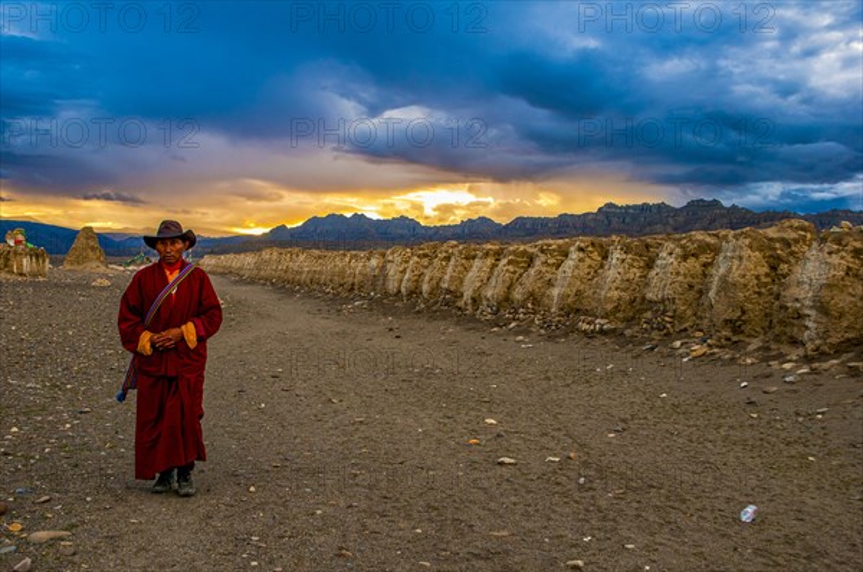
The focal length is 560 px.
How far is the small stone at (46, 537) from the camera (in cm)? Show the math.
Opposite edges: (26, 539), (71, 533)
Physical size ≈ 32.3 cm
Apparent size = √((71 - 26)² + (539 - 533)²) = 45 px
Depth = focal length × physical size / apparent size = 560 × 32.3 / 45 = 402.0 cm
